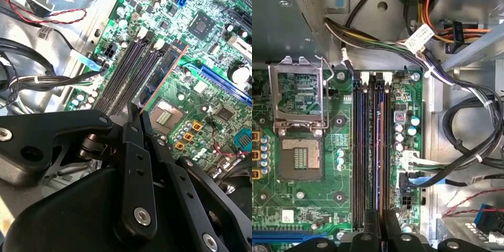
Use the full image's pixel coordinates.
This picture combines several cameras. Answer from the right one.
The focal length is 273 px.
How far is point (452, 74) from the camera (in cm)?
25.9
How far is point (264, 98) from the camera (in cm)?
26.3
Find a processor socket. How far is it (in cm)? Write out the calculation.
Pixel: (301, 153)
Edge pixels: (279, 159), (321, 159)
Apparent span = 321 - 279 = 42 px
Actual span ~ 4.0 cm
Distance = focal length * actual span / apparent span = 273 * 4.0 / 42 = 26.0 cm
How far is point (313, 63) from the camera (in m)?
0.253
